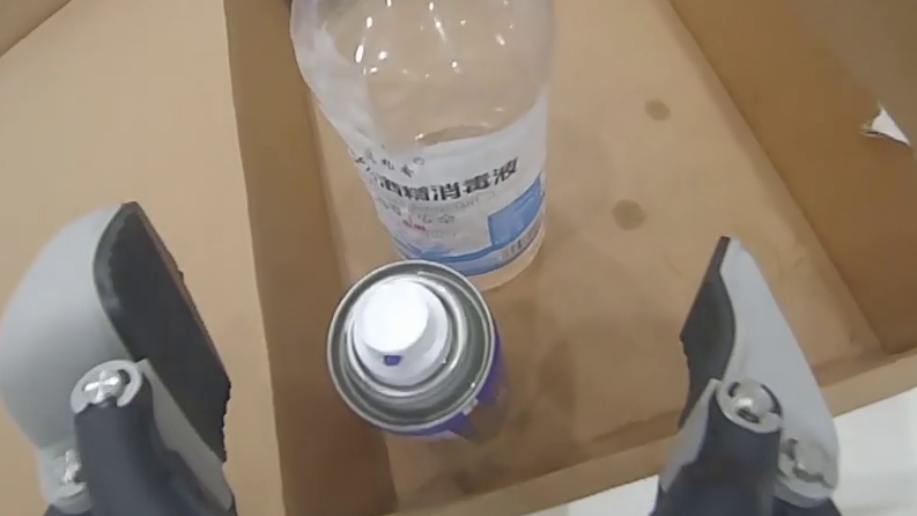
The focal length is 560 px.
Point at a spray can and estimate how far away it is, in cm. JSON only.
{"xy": [415, 365], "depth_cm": 12.5}
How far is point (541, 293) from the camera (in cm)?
23.3
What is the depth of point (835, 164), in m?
0.21
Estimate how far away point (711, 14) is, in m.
0.26
